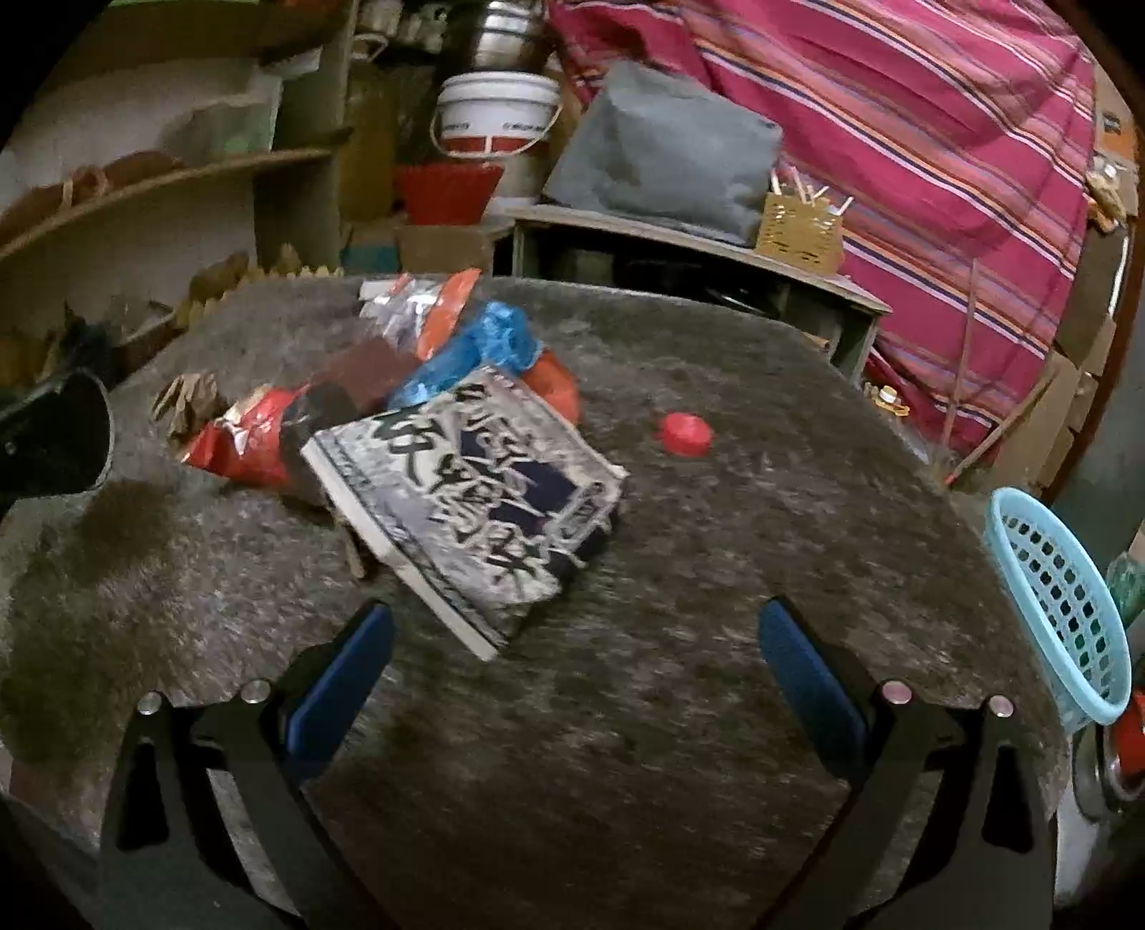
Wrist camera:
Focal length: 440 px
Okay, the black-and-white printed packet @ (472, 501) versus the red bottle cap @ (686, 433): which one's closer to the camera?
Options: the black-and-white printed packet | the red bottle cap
the black-and-white printed packet
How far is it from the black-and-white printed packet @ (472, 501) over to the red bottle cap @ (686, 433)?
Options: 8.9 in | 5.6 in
5.6 in
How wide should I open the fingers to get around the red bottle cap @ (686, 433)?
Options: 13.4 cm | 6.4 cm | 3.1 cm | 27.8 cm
3.1 cm
